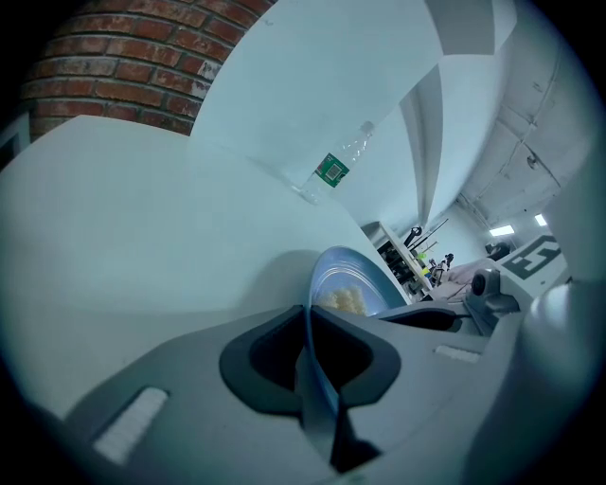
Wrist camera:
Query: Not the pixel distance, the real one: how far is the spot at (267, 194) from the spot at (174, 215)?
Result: ~6.2 inches
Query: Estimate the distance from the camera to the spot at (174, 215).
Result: ~4.2 inches
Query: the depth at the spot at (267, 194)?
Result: ~9.5 inches
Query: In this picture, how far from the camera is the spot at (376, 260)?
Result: ~15.3 inches
